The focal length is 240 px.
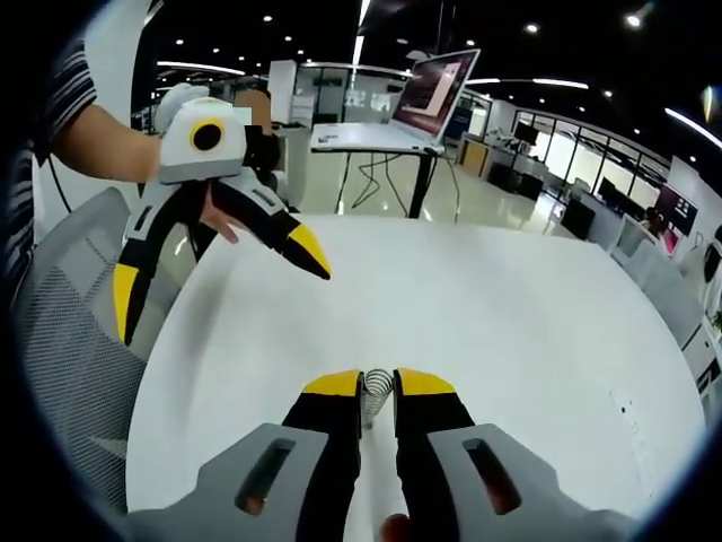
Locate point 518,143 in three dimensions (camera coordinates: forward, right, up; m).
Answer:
(3.703, 3.006, 2.528)

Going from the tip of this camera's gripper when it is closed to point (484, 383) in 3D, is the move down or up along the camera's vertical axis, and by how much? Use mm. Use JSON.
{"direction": "down", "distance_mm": 55}

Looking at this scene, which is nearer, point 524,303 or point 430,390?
point 430,390

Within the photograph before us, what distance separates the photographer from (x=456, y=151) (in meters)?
4.568

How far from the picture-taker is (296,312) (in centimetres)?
25.6

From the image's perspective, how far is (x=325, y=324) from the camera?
0.814 ft

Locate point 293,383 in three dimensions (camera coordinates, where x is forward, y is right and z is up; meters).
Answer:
(0.188, -0.068, -0.102)

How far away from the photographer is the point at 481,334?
257 mm

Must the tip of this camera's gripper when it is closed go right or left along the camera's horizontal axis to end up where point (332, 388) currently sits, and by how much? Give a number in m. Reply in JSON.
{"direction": "left", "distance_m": 0.020}

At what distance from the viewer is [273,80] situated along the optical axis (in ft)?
11.880

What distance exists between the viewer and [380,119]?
429.3 cm

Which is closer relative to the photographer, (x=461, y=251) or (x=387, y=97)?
(x=461, y=251)

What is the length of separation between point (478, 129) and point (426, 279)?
5745mm

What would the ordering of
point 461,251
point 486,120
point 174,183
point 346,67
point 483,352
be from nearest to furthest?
point 174,183, point 483,352, point 461,251, point 346,67, point 486,120

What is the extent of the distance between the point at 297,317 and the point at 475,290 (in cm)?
24.5

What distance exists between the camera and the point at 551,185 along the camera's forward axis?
4.002 m

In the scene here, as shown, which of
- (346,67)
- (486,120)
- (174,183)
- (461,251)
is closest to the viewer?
(174,183)

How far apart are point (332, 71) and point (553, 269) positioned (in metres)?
5.458

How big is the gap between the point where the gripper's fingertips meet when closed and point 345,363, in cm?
9.6

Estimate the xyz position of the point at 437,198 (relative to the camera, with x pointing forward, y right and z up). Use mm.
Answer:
(2936, 867, 912)

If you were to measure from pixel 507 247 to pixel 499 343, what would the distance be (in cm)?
27.9

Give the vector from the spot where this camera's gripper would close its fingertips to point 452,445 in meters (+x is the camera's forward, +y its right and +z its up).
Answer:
(-0.077, 0.018, 0.015)

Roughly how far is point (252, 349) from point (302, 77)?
5.623 metres

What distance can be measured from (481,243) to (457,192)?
10.414 ft

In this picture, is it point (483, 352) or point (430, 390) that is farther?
point (483, 352)

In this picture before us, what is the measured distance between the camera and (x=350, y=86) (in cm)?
394.3

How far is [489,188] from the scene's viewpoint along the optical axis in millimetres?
3950
